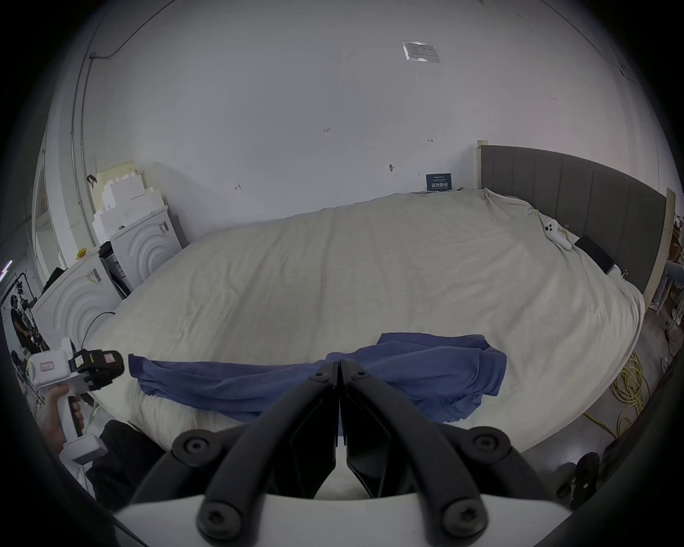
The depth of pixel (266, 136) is 99cm.
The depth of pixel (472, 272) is 41cm.
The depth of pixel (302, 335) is 35cm.
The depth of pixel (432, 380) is 19cm.
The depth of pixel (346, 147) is 104cm.
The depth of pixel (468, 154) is 101cm.
